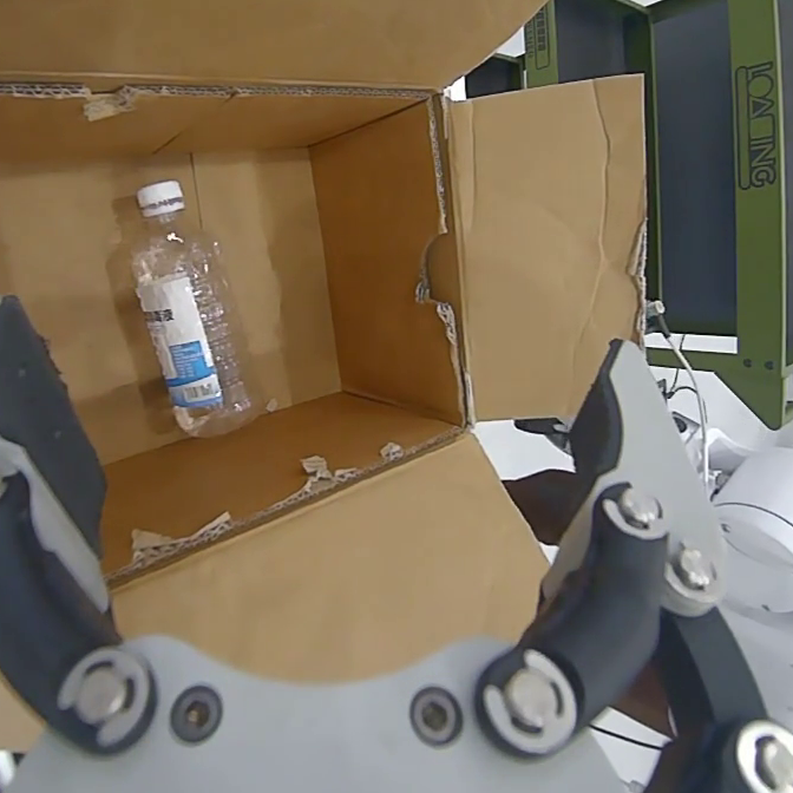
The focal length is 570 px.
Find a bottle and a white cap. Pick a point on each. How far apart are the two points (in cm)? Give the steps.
Bottle: pixel (176, 266), depth ≈ 38.0 cm
White cap: pixel (165, 196), depth ≈ 38.6 cm
Gap across the image ≈ 4.9 cm
Depth gap = 38.6 - 38.0 = 0.6 cm
Distance = sqrt(gap across the image^2 + depth gap^2) = sqrt(4.9^2 + 0.6^2) = 4.9 cm
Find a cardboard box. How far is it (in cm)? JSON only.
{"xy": [102, 11], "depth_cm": 21.2}
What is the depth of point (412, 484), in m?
0.357
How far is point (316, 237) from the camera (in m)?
0.504
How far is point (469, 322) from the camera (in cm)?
39.9
